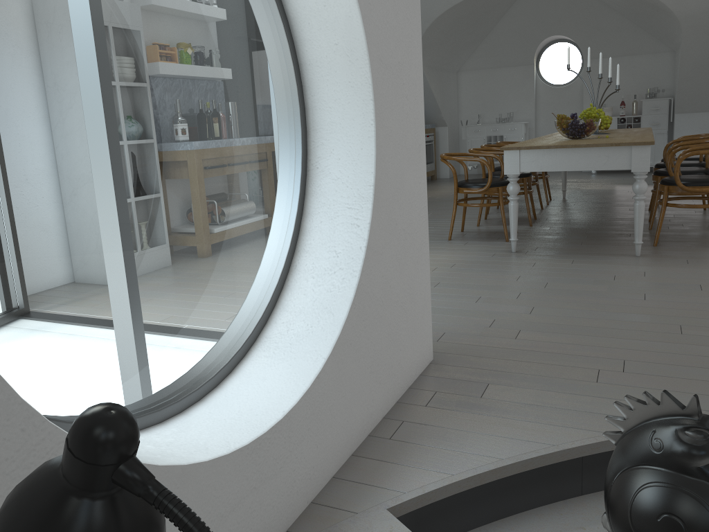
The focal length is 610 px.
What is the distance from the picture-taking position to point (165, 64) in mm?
34283

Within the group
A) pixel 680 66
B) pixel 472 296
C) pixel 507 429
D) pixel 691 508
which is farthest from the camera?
pixel 680 66

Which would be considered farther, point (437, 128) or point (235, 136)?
point (235, 136)

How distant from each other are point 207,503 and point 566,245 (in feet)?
13.3

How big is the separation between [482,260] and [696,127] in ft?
21.8

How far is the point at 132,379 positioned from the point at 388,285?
54.7 feet

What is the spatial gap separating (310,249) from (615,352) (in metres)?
1.44

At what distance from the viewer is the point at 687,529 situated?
128cm

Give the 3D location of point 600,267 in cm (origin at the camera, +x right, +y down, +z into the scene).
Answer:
(163, 13, 406)

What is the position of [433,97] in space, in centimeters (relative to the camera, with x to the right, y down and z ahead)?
(131, -248, 1014)

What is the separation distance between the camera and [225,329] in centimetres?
3396

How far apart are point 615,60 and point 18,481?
36.0 ft

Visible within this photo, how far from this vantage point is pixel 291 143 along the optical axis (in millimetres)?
17487

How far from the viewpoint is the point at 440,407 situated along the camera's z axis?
7.25 ft

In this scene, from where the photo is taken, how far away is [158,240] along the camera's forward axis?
4439cm

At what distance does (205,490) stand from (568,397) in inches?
57.0

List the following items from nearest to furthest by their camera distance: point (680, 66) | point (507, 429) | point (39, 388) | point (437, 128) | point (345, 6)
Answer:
point (345, 6), point (507, 429), point (680, 66), point (437, 128), point (39, 388)

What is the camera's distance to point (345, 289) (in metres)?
1.94

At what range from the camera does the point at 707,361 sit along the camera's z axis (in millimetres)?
2466

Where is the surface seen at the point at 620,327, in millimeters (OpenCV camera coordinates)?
(1264, 379, 2921)

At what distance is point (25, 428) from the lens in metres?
0.90

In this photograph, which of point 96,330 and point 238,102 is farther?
point 238,102

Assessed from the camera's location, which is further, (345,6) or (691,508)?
(345,6)
